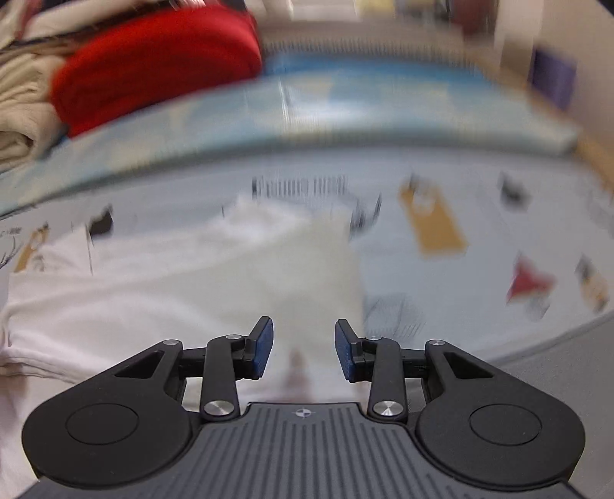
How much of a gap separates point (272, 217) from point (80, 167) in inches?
18.32

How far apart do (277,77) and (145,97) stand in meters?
0.326

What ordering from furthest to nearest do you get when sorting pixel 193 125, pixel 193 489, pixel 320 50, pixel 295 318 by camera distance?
pixel 320 50 → pixel 193 125 → pixel 295 318 → pixel 193 489

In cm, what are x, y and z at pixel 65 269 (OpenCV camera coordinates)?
(-30.8, 1.5, 27.4)

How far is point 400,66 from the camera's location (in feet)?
2.247

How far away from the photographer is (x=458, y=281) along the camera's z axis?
0.842 feet

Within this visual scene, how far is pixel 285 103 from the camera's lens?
1.637 feet

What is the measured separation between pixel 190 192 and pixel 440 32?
1126 mm

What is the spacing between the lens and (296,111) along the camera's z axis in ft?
1.553

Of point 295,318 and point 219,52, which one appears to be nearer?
point 295,318

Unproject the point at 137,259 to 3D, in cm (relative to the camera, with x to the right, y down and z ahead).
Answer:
(-19.4, 0.2, 29.5)

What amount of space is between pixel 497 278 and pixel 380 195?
0.556 ft

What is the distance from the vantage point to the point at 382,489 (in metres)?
0.035

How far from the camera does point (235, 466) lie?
0.040 meters

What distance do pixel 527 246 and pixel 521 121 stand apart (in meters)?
0.434

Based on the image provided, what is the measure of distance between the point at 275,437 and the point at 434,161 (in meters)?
0.427

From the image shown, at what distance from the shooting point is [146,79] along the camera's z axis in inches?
19.48

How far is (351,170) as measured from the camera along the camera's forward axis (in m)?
0.368

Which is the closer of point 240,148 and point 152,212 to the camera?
point 152,212

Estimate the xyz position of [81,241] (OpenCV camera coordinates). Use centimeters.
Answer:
(-31.0, -2.3, 31.0)

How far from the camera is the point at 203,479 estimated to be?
3.6cm

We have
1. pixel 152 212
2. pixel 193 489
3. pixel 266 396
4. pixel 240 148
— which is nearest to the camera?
pixel 193 489
